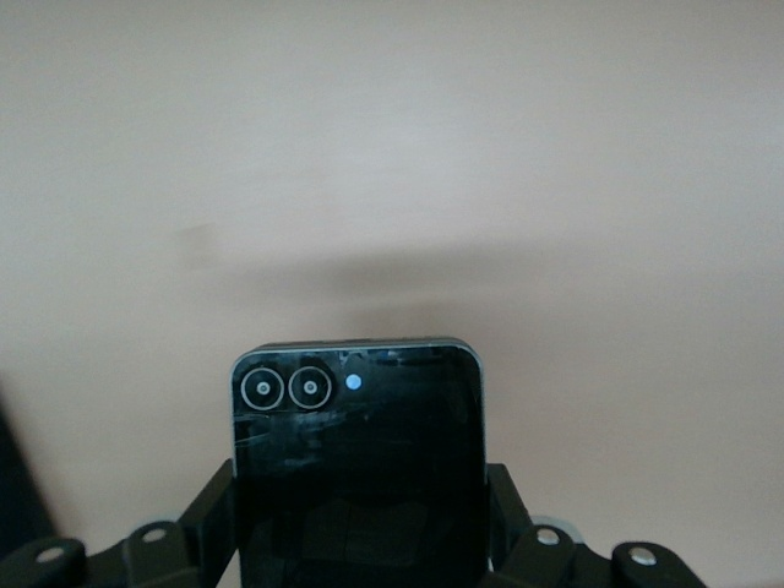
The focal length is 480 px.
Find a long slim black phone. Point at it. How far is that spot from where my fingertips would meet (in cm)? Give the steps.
Where the fingertips would meet: at (366, 478), depth ≈ 16.4 cm
Long slim black phone: at (360, 477), depth ≈ 13.2 cm
Forward = object depth − fingertip depth = 13.2 − 16.4 = -3.2 cm
Right of the fingertips ≈ 0.1 cm
Down from the fingertips ≈ -1.3 cm
Distance = √(forward² + right² + down²) = √((-3.2)² + 0.1² + (-1.3)²) = 3.5 cm
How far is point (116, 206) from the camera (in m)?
0.320
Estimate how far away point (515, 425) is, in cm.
35.9
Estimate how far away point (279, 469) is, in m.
0.132
